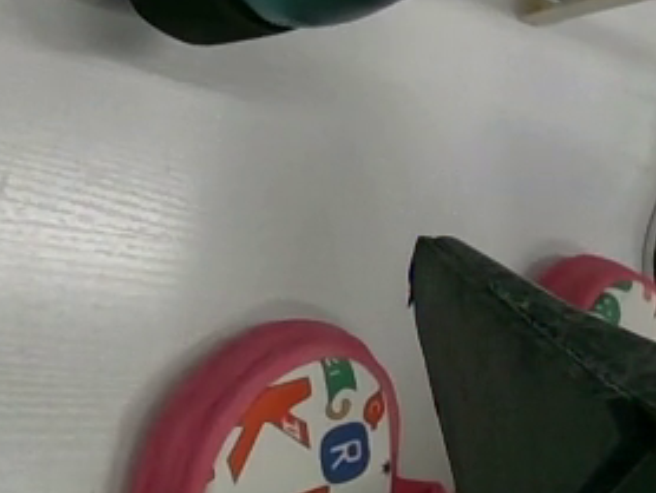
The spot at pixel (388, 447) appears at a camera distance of 36.0 centimeters.
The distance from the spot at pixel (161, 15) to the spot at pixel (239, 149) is 8.6 centimeters.
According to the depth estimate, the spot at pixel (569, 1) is 43.9 centimeters from the camera.
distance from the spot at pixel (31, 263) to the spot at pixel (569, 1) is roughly 27.9 centimeters
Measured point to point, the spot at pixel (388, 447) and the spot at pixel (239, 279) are 8.3 centimeters apart.
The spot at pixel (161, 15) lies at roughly 28.0 centimeters from the camera.
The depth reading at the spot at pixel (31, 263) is 30.5 centimeters.
